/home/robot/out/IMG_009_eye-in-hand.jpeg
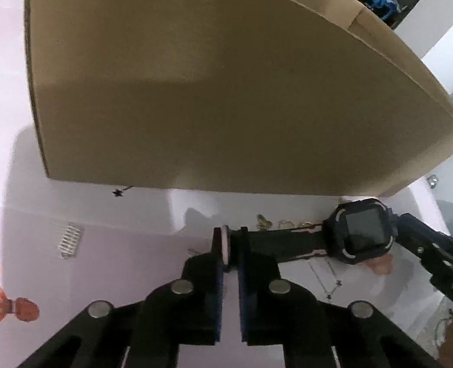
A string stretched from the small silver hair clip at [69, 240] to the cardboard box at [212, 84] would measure 3.3 inches.
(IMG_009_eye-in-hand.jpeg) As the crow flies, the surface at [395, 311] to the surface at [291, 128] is 6.4 inches.
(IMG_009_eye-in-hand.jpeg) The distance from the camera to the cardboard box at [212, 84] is 3.0 inches.
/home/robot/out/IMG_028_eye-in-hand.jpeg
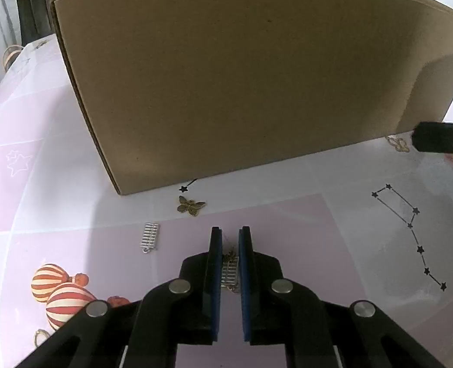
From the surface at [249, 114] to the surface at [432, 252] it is 5.3 inches.
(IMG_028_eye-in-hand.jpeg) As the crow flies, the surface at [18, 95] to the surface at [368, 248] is 15.3 inches.
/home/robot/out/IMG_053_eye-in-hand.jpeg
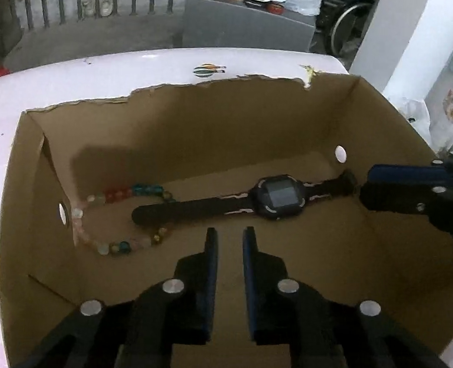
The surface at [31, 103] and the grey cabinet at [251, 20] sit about 35.5 inches from each other.
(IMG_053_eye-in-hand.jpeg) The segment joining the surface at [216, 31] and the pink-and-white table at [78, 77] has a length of 32.6 inches.
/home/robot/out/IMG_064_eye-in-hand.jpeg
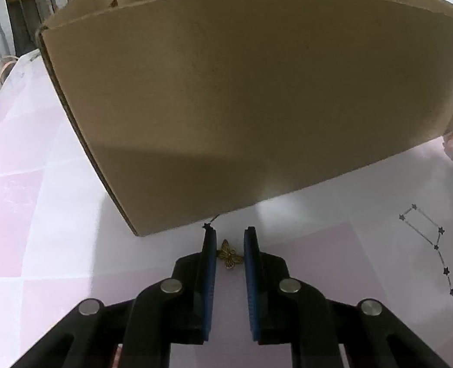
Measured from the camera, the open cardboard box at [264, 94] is 3.6 inches away.
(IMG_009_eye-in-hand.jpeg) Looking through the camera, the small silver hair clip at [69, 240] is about 3.7 inches away.
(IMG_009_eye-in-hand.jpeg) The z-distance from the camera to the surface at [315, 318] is 2.4 inches.
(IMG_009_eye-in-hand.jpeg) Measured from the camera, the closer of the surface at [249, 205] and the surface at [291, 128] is the surface at [291, 128].
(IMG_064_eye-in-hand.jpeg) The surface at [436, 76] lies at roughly 4.5 inches from the camera.
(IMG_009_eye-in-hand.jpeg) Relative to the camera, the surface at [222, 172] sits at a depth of 4.9 inches.
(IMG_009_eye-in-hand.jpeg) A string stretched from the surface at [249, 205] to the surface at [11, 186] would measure 4.8 inches.
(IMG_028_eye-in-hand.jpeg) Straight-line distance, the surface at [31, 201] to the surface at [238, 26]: 6.5 inches.
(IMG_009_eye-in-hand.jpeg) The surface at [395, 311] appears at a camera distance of 6.0 inches.
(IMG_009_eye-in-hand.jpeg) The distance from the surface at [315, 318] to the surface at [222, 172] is 3.1 inches.
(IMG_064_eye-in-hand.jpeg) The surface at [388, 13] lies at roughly 2.9 inches from the camera.
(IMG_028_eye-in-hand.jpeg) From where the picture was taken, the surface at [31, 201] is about 5.7 inches away.
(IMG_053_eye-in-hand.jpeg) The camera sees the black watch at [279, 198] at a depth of 9.5 inches.
